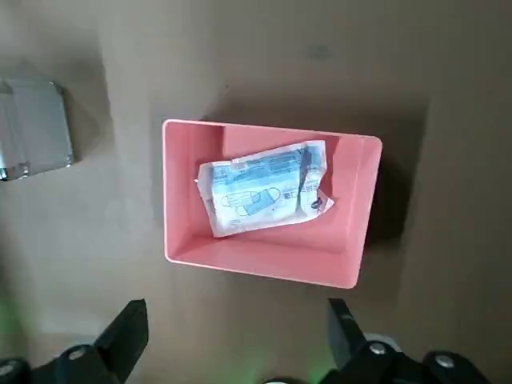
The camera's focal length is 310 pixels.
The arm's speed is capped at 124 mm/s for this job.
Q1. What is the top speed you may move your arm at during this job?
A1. 124 mm/s

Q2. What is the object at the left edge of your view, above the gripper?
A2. A clear plastic container

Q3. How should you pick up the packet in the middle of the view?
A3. Pinch it gently by its middle so the thin wrapper doesn't tear or slip.

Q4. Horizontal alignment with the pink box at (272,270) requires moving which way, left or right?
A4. right

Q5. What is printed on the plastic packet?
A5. A blue design with a face mask picture

